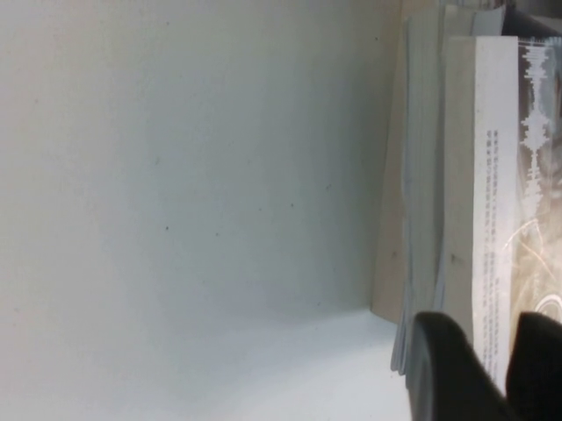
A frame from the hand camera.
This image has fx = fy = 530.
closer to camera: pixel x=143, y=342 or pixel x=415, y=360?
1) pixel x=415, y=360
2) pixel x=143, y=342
1
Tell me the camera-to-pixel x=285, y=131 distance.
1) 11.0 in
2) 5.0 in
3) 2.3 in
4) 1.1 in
1
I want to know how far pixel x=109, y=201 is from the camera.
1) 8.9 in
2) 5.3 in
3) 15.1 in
1
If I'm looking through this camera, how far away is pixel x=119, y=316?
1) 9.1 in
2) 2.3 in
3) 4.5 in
1
